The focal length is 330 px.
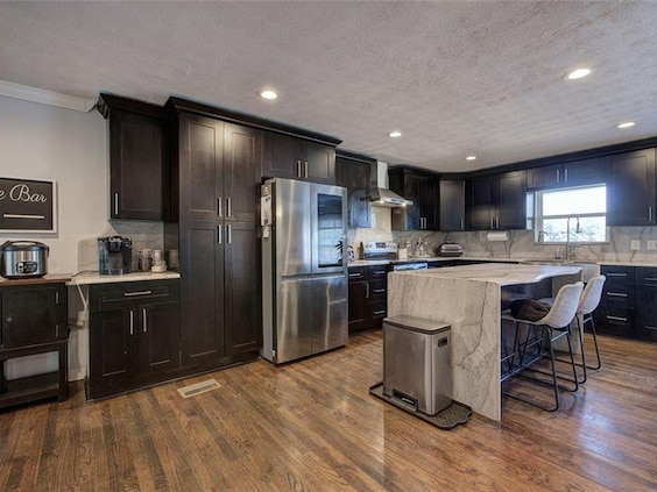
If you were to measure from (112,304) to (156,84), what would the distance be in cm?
177

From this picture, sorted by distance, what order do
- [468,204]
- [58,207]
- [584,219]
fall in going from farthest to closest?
[468,204]
[584,219]
[58,207]

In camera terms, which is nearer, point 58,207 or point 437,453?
point 437,453

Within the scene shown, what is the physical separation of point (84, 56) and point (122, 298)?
69.1 inches

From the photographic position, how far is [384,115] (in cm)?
324

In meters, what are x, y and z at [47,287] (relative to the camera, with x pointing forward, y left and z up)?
(2.44, 2.11, -0.32)

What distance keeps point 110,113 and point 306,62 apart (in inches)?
72.0

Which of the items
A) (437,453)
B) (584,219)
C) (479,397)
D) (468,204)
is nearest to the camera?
(437,453)

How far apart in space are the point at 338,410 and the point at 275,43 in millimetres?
2533

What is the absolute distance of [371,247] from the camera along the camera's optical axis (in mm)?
5271

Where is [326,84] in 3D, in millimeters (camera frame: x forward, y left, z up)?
(2576, 14, 1277)

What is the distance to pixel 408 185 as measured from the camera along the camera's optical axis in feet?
18.3

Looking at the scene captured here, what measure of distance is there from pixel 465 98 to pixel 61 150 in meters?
3.56

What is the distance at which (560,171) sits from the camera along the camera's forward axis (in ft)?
15.8

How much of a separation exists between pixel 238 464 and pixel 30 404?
1.85m

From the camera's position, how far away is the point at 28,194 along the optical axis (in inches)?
106

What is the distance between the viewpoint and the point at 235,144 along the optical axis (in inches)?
127

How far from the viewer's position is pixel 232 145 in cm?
320

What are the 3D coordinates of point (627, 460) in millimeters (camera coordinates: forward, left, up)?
(1820, -1653, -1186)

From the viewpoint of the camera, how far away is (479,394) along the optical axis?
2.32 m

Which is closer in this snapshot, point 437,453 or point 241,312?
point 437,453

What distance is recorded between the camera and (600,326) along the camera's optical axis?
432 cm

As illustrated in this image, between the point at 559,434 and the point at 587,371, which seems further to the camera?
the point at 587,371
